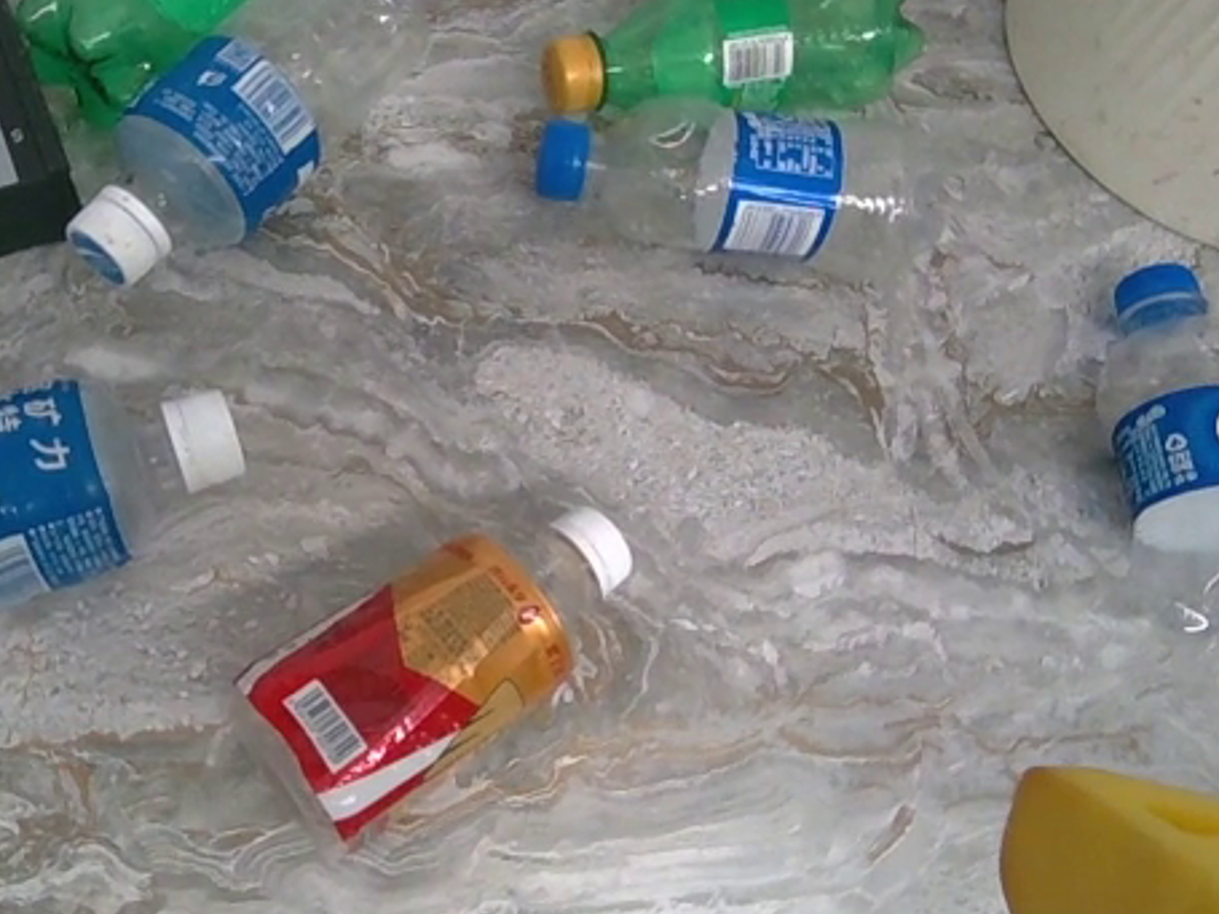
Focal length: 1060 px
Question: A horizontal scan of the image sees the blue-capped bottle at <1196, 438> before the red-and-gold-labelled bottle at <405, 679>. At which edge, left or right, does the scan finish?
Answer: left

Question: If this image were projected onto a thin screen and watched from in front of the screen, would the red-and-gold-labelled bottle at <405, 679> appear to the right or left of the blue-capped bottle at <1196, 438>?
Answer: left

